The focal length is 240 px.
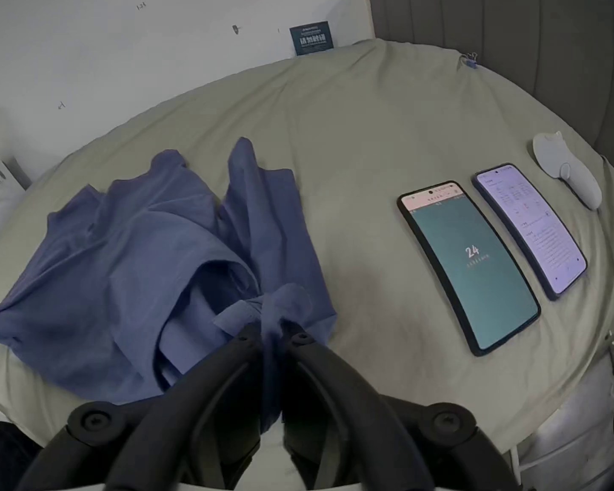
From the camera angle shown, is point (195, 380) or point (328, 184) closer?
point (195, 380)

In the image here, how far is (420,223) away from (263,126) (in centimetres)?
29.7

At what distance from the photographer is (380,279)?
0.636 feet

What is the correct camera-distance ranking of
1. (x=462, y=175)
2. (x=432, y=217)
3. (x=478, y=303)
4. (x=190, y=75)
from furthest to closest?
(x=190, y=75), (x=462, y=175), (x=432, y=217), (x=478, y=303)

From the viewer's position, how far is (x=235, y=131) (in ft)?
1.23

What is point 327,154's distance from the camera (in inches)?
11.55

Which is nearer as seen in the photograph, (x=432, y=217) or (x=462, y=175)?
(x=432, y=217)

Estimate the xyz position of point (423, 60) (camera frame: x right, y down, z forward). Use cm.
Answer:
(30.7, -43.5, 43.4)

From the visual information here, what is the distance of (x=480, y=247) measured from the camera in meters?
0.18

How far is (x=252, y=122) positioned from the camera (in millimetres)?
385

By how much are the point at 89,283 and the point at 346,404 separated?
30.7cm

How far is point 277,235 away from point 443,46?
706 millimetres

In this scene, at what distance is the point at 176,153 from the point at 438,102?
45.7 centimetres

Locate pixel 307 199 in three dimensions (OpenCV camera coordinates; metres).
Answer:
(0.001, -0.049, 0.253)

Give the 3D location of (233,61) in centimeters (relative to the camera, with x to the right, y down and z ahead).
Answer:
(-29.1, -79.4, 80.0)

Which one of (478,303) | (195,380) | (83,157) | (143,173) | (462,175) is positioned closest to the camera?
(195,380)

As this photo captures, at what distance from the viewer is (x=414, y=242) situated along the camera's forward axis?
0.679 feet

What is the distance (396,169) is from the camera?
260mm

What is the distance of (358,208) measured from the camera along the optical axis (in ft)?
0.78

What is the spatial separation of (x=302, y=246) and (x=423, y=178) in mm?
159

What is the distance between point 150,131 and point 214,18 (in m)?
0.63

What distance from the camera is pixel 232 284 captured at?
0.630 ft

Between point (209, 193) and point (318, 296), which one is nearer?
point (318, 296)
